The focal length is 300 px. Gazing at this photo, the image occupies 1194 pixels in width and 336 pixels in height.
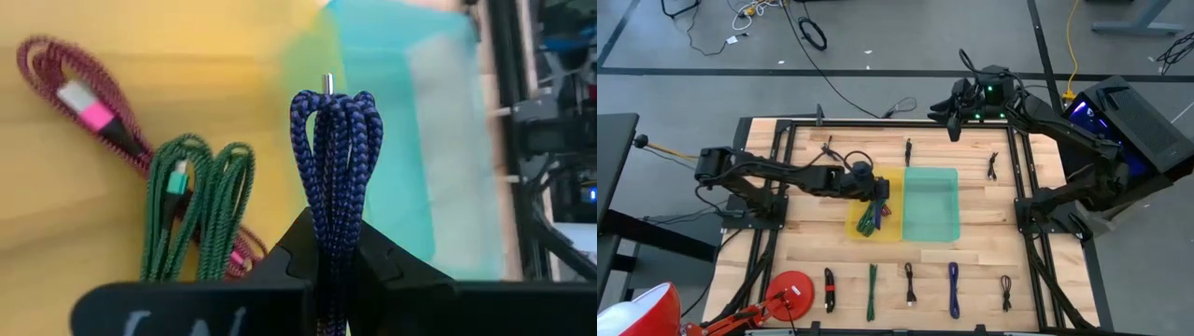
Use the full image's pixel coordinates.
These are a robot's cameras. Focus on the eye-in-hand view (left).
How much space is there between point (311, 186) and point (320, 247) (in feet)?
0.051

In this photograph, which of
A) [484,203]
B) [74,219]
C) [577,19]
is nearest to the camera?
[74,219]

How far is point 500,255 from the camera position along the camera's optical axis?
0.300 metres

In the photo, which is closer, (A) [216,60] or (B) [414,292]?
(B) [414,292]

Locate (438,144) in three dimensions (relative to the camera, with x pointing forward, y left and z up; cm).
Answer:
(33.1, -15.2, 2.8)

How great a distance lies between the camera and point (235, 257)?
0.610 feet

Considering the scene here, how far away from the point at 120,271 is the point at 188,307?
16.0 centimetres

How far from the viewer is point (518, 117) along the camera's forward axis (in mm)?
457

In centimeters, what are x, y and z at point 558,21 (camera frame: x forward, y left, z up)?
(149.7, -128.7, 74.5)

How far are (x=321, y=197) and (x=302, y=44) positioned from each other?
14.2 cm

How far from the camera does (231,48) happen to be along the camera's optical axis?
0.207 meters

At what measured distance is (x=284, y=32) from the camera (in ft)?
0.768

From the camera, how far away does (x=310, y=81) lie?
194 millimetres

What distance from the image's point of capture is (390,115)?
1.008ft

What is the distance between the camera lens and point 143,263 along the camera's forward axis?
151 millimetres

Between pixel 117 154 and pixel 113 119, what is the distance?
1.9cm
